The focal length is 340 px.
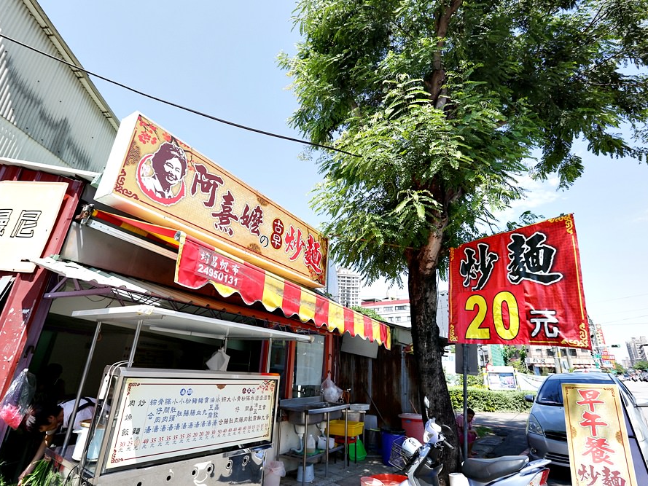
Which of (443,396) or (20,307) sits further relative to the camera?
(443,396)

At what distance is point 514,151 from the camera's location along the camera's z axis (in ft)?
18.6

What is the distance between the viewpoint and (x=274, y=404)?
4.85 m

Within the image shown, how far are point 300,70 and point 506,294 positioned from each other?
252 inches

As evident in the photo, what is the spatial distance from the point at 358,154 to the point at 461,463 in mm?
5743

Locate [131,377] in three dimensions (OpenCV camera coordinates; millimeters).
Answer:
(-1885, 1313, 3275)

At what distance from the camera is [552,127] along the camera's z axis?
7.78 meters

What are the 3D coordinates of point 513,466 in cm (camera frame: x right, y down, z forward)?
(247, 292, 438)

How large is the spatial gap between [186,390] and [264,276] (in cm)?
179

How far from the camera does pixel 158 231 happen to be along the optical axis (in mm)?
4457

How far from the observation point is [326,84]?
24.2 ft

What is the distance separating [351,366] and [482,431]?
5459mm

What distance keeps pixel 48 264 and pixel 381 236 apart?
4.81 m

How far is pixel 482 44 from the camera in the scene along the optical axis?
21.3 feet

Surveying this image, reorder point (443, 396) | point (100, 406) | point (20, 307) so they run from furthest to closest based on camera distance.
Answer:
point (443, 396), point (20, 307), point (100, 406)

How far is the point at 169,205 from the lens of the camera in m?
5.04

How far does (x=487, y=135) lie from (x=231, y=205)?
4.67 meters

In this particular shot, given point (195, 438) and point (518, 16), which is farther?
point (518, 16)

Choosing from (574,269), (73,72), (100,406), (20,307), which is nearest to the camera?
(100,406)

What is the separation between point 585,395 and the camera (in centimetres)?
461

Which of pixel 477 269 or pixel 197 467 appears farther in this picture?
pixel 477 269

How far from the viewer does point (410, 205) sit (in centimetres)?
592

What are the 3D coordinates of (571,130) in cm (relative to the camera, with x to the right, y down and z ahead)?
(556, -254, 756)
